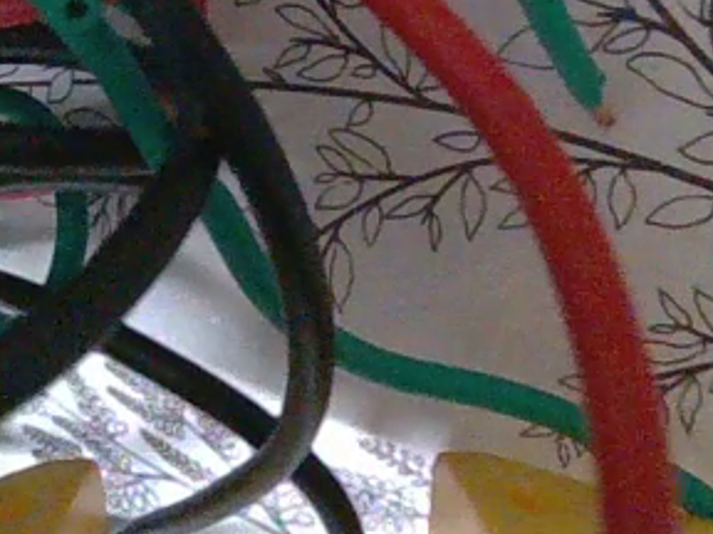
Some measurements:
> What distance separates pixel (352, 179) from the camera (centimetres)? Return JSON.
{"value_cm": 9.5}
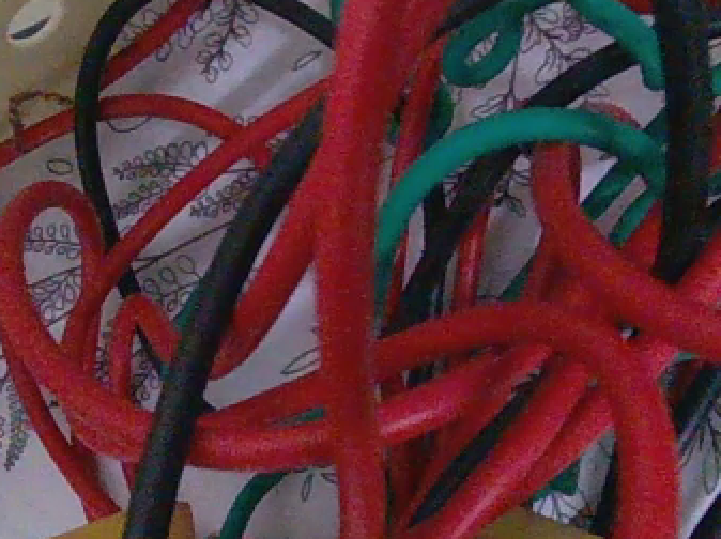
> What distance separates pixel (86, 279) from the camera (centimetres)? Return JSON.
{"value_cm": 11.4}
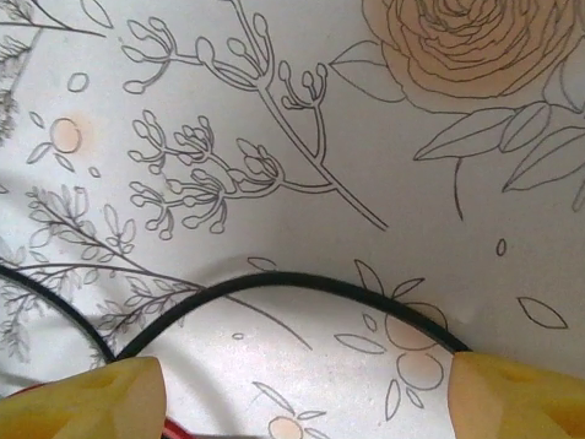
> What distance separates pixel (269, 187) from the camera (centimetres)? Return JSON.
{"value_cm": 10.4}
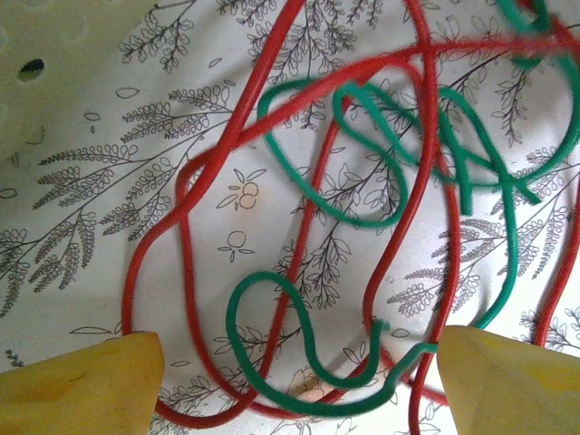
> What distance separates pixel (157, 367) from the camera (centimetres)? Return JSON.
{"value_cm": 9.1}
